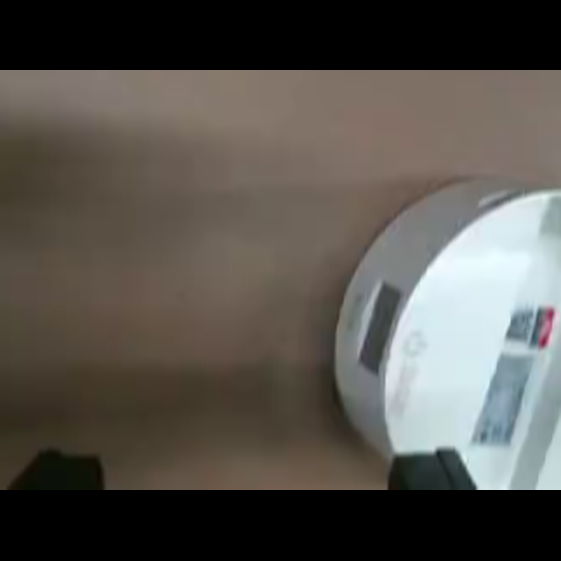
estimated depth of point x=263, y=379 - 23.0 centimetres.
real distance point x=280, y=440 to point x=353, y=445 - 2.9 centimetres.
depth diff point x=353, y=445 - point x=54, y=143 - 6.1 centimetres.
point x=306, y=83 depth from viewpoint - 20.9 centimetres.
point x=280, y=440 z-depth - 23.9 centimetres.
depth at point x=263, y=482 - 24.1 centimetres.
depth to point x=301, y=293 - 22.7 centimetres.
